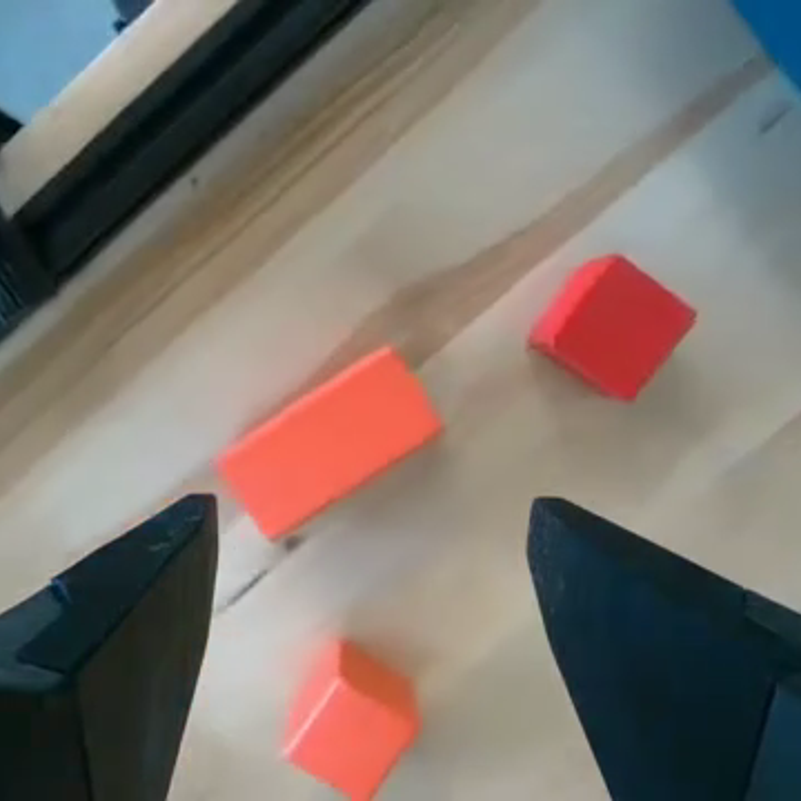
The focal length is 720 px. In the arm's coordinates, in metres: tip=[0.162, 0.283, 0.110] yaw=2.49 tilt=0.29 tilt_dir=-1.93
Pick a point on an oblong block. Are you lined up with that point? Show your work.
Oblong block: pixel (325, 439)
Where the gripper would land: (387, 453)
Offset right in the image ≈ -0.017 m
Offset up in the image ≈ 0.004 m
Image right, in the arm's axes = (cos(yaw), sin(yaw)) = (cos(2.49), sin(2.49)) = (-0.795, 0.606)
Image up, in the arm's axes = (-sin(yaw), cos(yaw)) = (-0.606, -0.795)
Move = offset right · image right + offset up · image up = -0.017 · (-0.795, 0.606) + 0.004 · (-0.606, -0.795) = (0.011, -0.013) m
Target = tip + move = (0.162, 0.283) + (0.011, -0.013) = (0.173, 0.270) m
Distance to move = √(0.011² + (-0.013)²) = 0.017 m
Lined up (within 0.02 m)? 0.017 < 0.02, so yes
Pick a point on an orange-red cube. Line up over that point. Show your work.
Orange-red cube: pixel (350, 710)
Where the gripper would land: (387, 453)
Offset right in the image ≈ -0.011 m
Offset up in the image ≈ -0.076 m
Image right, in the arm's axes = (cos(yaw), sin(yaw)) = (cos(2.49), sin(2.49)) = (-0.795, 0.606)
Image up, in the arm's axes = (-sin(yaw), cos(yaw)) = (-0.606, -0.795)
Move = offset right · image right + offset up · image up = -0.011 · (-0.795, 0.606) + (-0.076) · (-0.606, -0.795) = (0.055, 0.054) m
Target = tip + move = (0.162, 0.283) + (0.055, 0.054) = (0.217, 0.337) m
Distance to move = √(0.055² + 0.054²) = 0.077 m
Lined up to begin with (within 0.02 m)? 0.077 ≥ 0.02, so no
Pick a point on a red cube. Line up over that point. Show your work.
Red cube: pixel (612, 325)
Where the gripper would land: (387, 453)
Offset right in the image ≈ 0.060 m
Offset up in the image ≈ 0.035 m
Image right, in the arm's axes = (cos(yaw), sin(yaw)) = (cos(2.49), sin(2.49)) = (-0.795, 0.606)
Image up, in the arm's axes = (-sin(yaw), cos(yaw)) = (-0.606, -0.795)
Move = offset right · image right + offset up · image up = 0.060 · (-0.795, 0.606) + 0.035 · (-0.606, -0.795) = (-0.069, 0.009) m
Target = tip + move = (0.162, 0.283) + (-0.069, 0.009) = (0.093, 0.292) m
Distance to move = √((-0.069)² + 0.009²) = 0.070 m
Lined up to begin with (within 0.02 m)? 0.070 ≥ 0.02, so no
